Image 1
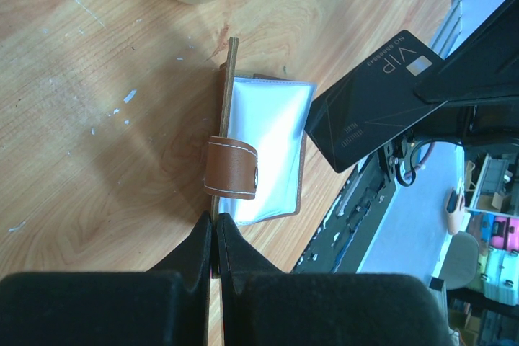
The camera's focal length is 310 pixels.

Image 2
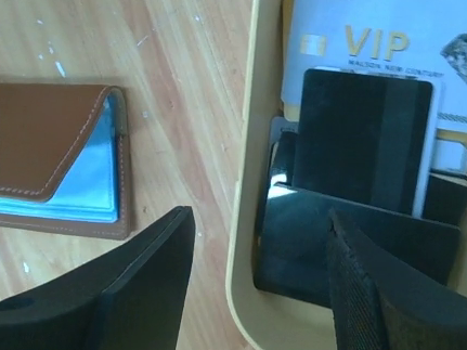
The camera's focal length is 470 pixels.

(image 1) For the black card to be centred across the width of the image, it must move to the left.
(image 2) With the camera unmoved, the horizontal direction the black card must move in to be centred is left.
